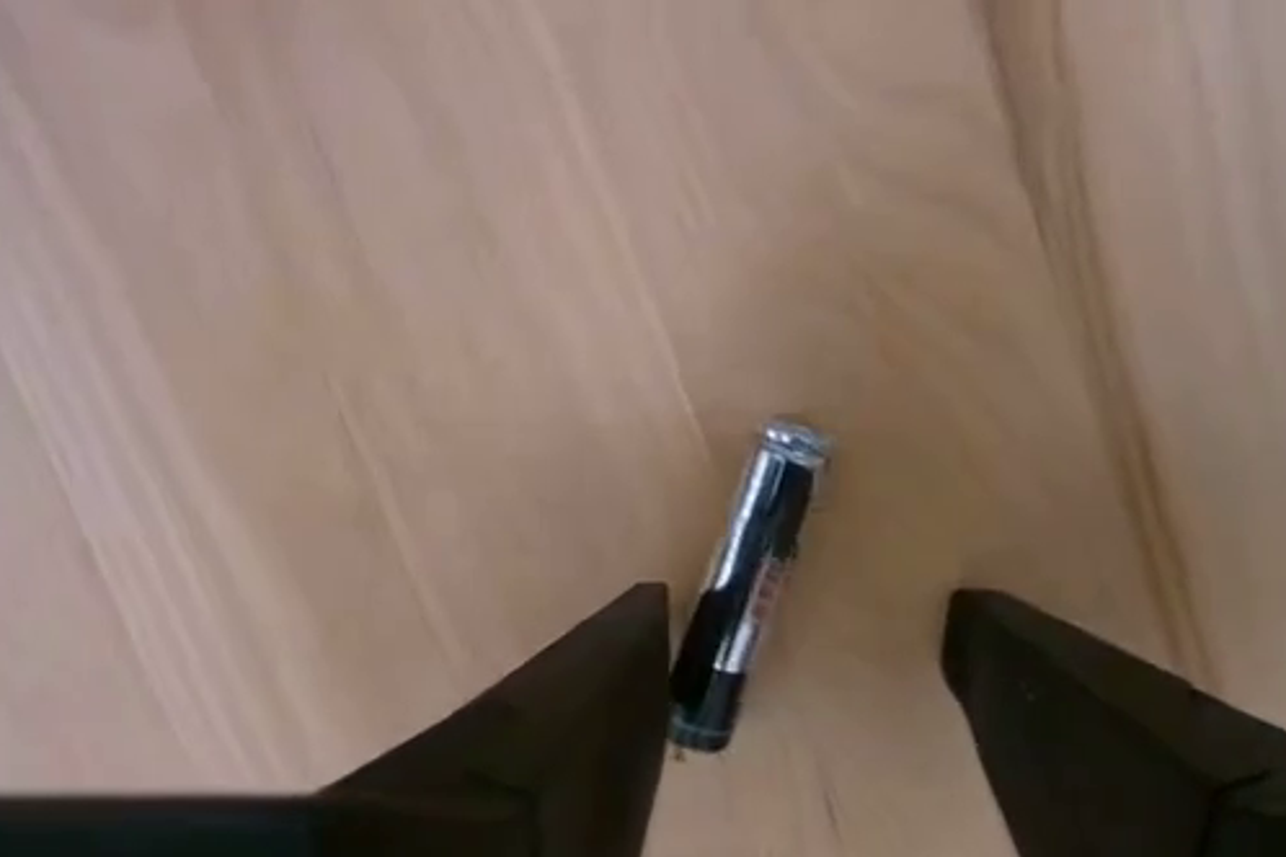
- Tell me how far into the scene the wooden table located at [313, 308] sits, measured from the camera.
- 0.11 m
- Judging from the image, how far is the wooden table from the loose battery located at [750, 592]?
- 0.07 m
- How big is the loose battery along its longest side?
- 0.04 m
